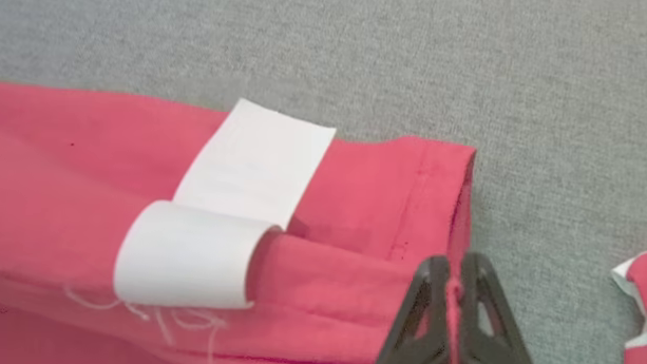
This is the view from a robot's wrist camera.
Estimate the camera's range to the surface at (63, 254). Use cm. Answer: 11.4cm
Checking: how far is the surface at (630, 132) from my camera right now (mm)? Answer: 186mm
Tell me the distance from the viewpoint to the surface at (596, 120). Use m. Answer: 0.191m
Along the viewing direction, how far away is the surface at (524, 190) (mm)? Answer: 176mm
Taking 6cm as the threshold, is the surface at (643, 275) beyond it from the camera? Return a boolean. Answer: true
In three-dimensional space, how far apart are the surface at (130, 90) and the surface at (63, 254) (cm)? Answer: 11.5cm
